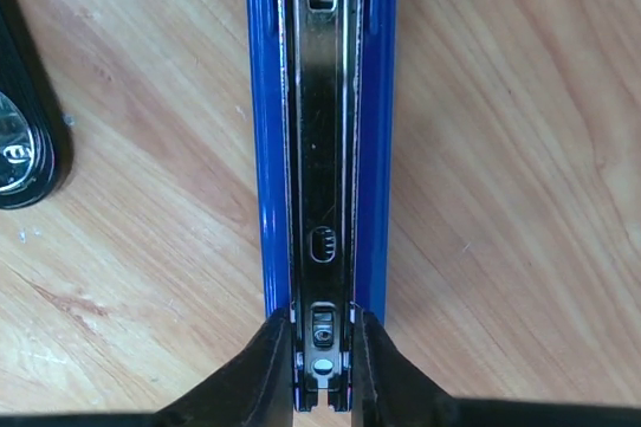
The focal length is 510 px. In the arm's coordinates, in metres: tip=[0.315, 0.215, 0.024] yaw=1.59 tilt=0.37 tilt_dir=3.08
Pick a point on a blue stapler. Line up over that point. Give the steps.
Blue stapler: at (321, 156)
Going straight down, the gripper lands at: (299, 321)
Gap right in the image ≈ 0.006 m
Gap up in the image ≈ 0.053 m
Image right, in the arm's axes = (cos(yaw), sin(yaw)) = (cos(1.59), sin(1.59)) = (-0.019, 1.000)
Image up, in the arm's axes = (-sin(yaw), cos(yaw)) = (-1.000, -0.019)
Move = gap right × image right + gap up × image up = 0.006 × (-0.019, 1.000) + 0.053 × (-1.000, -0.019) = (-0.053, 0.005) m
Target = tip + move = (0.315, 0.215) + (-0.053, 0.005) = (0.262, 0.220) m
Length of the move = √((-0.053)² + 0.005²) = 0.053 m
Already lined up (within 0.02 m)? 0.053 ≥ 0.02, so no
